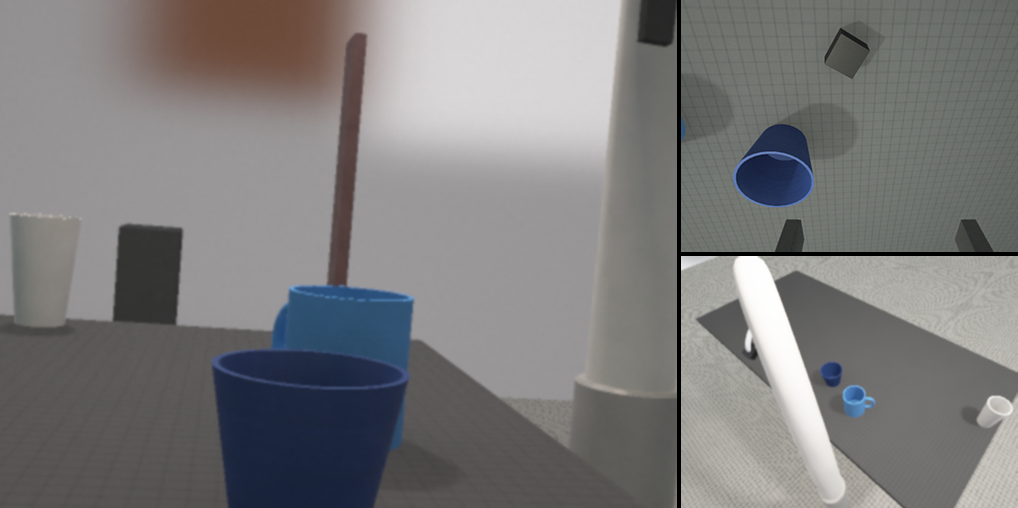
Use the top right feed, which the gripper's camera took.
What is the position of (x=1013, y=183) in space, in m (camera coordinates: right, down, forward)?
(0.294, 0.104, 0.444)

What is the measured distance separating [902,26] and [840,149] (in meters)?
0.186

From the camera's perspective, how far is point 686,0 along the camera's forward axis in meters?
0.257

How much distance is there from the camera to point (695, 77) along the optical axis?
0.301 meters

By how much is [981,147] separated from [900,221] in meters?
0.205

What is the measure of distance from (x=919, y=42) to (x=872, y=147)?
16.1cm

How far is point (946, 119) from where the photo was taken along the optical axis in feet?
1.171

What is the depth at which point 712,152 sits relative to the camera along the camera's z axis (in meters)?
0.362

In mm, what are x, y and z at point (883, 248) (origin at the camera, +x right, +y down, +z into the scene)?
(72, 259, 528)

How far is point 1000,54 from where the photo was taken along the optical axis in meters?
0.308

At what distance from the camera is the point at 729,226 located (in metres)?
0.452

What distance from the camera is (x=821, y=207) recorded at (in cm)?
44.2

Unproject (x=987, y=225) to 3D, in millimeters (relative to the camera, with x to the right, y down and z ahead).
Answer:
(286, 206, 511)

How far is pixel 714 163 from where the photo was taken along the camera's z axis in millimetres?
372

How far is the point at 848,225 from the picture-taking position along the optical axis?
0.476 meters

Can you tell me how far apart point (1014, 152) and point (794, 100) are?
354mm
